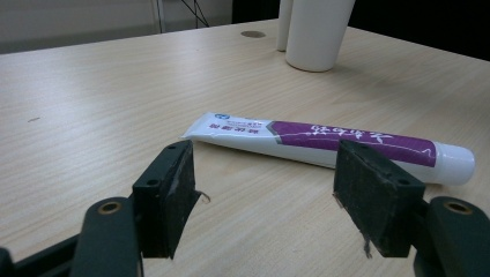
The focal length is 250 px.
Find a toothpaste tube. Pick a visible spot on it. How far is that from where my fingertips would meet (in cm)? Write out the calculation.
Where the fingertips would meet: at (266, 155), depth ≈ 11.4 cm
Toothpaste tube: at (439, 163), depth ≈ 15.9 cm
Ahead = object depth − fingertip depth = 15.9 − 11.4 = 4.5 cm
Right of the fingertips ≈ 11.5 cm
Down from the fingertips ≈ 0.8 cm
Distance = √(ahead² + right² + down²) = √(4.5² + 11.5² + 0.8²) = 12.4 cm
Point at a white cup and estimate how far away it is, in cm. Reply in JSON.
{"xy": [313, 20], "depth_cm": 29.6}
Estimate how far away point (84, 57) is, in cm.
33.5
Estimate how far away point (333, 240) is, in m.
0.140
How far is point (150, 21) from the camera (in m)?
1.473
